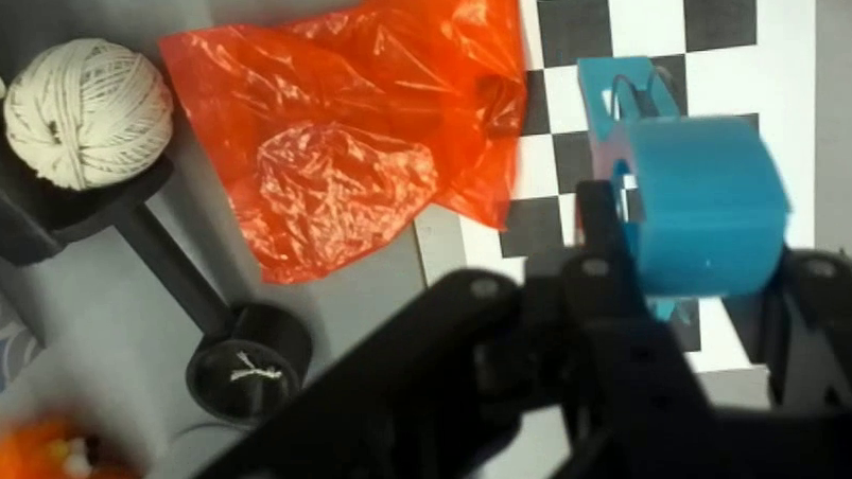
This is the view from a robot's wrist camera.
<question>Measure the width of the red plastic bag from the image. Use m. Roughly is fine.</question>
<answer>I'd say 0.18 m.</answer>
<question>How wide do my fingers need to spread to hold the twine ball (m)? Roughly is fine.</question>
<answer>Around 0.08 m, I'd say.</answer>
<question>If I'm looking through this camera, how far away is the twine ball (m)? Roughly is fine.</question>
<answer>0.39 m.</answer>
